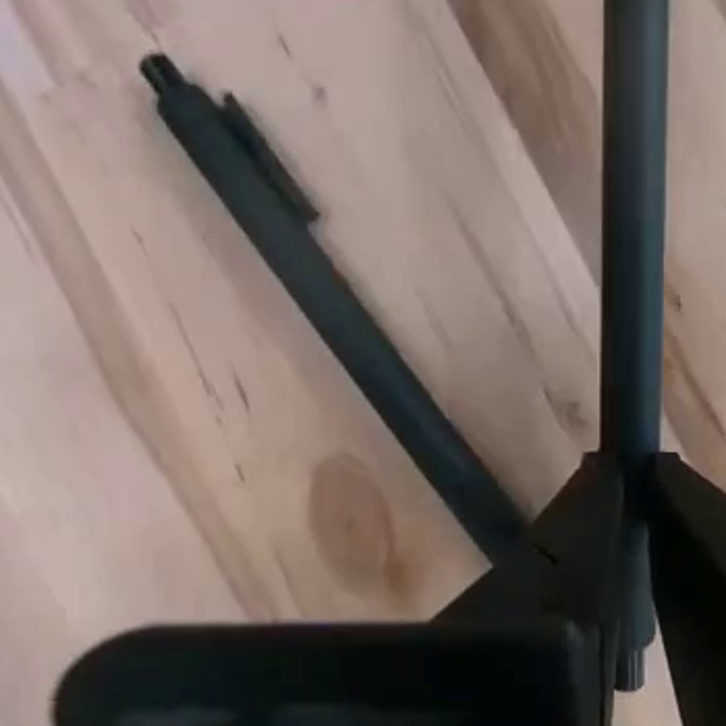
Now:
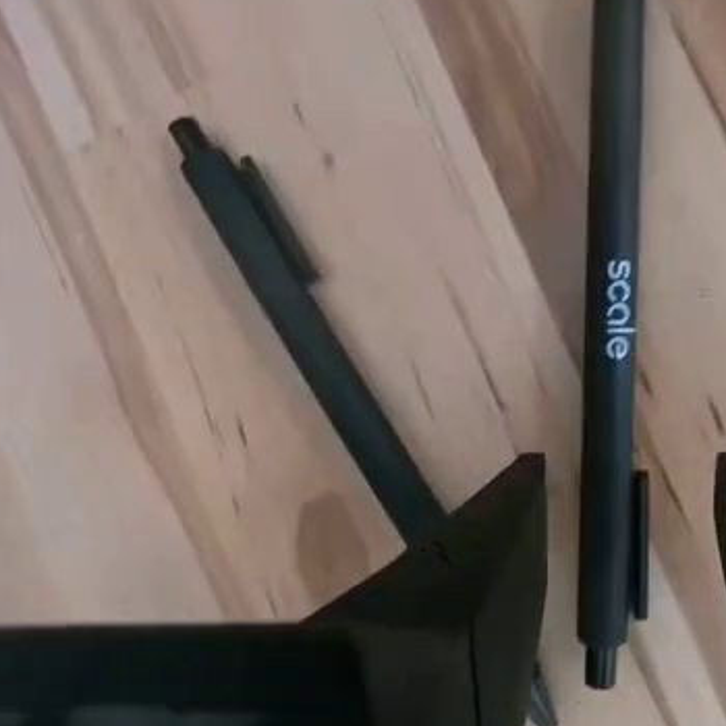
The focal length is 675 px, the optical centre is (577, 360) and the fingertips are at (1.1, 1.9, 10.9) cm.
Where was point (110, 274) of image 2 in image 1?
[80, 231]
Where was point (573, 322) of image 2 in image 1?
[592, 248]
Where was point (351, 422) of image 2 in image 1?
[365, 365]
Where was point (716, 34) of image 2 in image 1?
out of view
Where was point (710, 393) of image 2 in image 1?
out of view
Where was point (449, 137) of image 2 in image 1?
[450, 63]
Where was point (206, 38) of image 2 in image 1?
out of view
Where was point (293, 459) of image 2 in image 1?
[300, 415]
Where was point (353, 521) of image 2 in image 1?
[372, 476]
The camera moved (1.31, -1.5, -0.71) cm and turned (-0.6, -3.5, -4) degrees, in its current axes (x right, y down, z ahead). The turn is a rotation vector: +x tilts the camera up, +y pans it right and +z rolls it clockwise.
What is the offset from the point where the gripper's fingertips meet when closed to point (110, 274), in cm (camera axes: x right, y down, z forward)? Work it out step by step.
Match in image 1: (80, 231)
Lens distortion: small
Without the rotation = (80, 231) rotated by (0.6, 3.5, 4) degrees = (150, 197)
Disparity in y = 197 - 274 = -77 px
Pixels from centre = 197 - 360 = -163 px
Depth = (focal length * move down - pixels from centre * move ahead) / disparity = (675 * (-1.5) - (-163) * (-0.71)) / (-77) = (-1012.5 - 115.73) / (-77) = -1128.23 / (-77) = 14.7 cm
Right of the camera = (x - centre x) * depth / focal length = (110 - 577) * 14.7 / 675 = -10.2 cm
Down from the camera = (y - centre y) * depth / focal length = (274 - 360) * 14.7 / 675 = -1.9 cm
From the fingertips = (right, down, depth) - fingertips = (-10.2, -1.9, 14.7) - (1.1, 1.9, 10.9) = (-11.3, -3.8, 3.8) cm
Would the fingertips close on that exact spot? no
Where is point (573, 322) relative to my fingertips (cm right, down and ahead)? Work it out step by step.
Match in image 1: (592, 248)
Lens distortion: small
Without the rotation = (592, 248) rotated by (0.6, 3.5, 4) degrees = (641, 243)
Disparity in y = 243 - 322 = -79 px
Pixels from centre = 243 - 360 = -117 px
Depth = (focal length * move down - pixels from centre * move ahead) / disparity = (675 * (-1.5) - (-117) * (-0.71)) / (-79) = (-1012.5 - 83.07) / (-79) = -1095.57 / (-79) = 13.9 cm
Right of the camera = (x - centre x) * depth / focal length = (573 - 577) * 13.9 / 675 = -0.1 cm
Down from the camera = (y - centre y) * depth / focal length = (322 - 360) * 13.9 / 675 = -0.8 cm
From the fingertips = (right, down, depth) - fingertips = (-0.1, -0.8, 13.9) - (1.1, 1.9, 10.9) = (-1.2, -2.7, 3.0) cm
Would the fingertips close on that exact spot? no
